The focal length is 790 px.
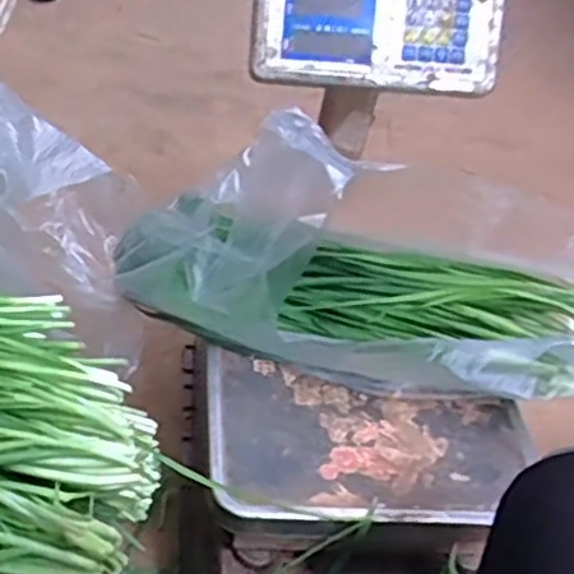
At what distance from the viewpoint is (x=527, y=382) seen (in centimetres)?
73.3

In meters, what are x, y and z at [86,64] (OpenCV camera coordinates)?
(-0.441, -0.488, 1.692)

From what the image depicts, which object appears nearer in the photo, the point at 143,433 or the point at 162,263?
the point at 162,263

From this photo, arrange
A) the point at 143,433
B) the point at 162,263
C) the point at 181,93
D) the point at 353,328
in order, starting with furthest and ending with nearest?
the point at 181,93 → the point at 353,328 → the point at 143,433 → the point at 162,263

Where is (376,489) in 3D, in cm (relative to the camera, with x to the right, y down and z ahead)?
(7.8, 18.0, 71.0)

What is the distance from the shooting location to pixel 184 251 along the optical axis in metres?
0.55

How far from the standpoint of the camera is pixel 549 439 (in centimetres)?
113.6

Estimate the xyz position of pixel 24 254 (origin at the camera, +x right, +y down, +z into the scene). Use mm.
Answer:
(-261, -33, 756)

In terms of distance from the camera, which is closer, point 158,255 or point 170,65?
point 158,255

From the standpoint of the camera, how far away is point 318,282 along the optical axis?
2.615 ft

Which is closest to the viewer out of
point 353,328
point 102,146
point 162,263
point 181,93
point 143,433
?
point 162,263

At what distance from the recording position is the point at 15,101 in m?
0.70

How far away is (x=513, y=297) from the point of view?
770 millimetres

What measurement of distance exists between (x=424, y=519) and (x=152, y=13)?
5.070ft

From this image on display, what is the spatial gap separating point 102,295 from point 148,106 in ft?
3.06

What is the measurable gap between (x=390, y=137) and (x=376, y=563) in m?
1.05

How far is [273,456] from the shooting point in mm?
714

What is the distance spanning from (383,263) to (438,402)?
146 mm

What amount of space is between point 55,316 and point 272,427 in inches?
9.14

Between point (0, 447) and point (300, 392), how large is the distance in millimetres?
356

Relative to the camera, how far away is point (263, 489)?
0.69 meters

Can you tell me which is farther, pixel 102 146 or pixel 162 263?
pixel 102 146

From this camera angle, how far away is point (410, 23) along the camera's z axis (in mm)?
821
